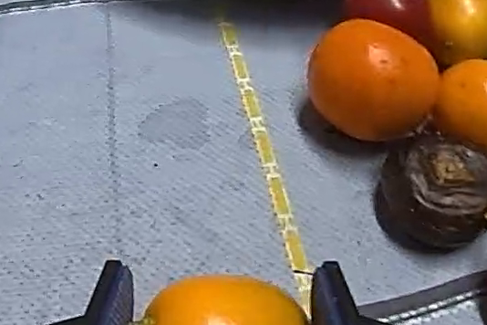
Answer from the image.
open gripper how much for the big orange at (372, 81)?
44 millimeters.
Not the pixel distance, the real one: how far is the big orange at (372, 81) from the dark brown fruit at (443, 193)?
41 millimeters.
